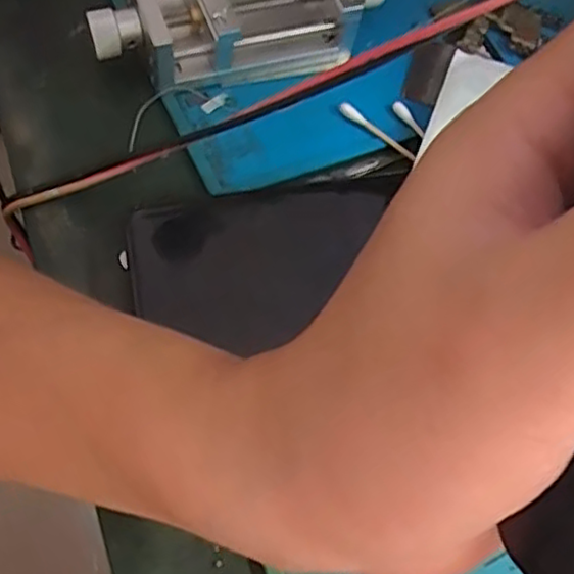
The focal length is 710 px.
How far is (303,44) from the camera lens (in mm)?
322

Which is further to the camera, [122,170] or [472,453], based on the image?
[122,170]

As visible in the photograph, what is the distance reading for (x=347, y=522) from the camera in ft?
0.386

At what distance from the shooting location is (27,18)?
321 millimetres

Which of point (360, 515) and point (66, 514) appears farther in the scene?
point (66, 514)

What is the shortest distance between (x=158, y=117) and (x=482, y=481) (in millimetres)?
244

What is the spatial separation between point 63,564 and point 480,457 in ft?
3.169

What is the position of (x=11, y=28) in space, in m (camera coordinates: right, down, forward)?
(-0.127, -0.119, 0.314)

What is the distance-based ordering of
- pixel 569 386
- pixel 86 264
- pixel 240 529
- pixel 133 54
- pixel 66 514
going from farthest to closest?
pixel 66 514 > pixel 133 54 > pixel 86 264 > pixel 240 529 > pixel 569 386

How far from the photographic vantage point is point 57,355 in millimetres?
179

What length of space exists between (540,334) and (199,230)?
202 millimetres

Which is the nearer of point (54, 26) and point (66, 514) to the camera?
point (54, 26)

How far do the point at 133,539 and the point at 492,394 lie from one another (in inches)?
6.49

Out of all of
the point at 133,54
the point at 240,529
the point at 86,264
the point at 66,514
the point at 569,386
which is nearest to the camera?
the point at 569,386

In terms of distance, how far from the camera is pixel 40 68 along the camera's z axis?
30.8 cm

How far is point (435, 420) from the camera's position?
0.100 m

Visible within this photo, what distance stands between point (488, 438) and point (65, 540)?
3.159ft

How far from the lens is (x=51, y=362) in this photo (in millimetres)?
179

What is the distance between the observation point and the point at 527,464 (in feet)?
0.340

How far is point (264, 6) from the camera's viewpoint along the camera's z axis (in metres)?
0.321

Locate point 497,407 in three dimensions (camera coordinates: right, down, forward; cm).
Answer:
(2.8, 1.6, 9.6)

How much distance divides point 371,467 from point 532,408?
0.025m

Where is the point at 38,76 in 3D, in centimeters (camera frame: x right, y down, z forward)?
(-11.0, -9.4, 30.5)
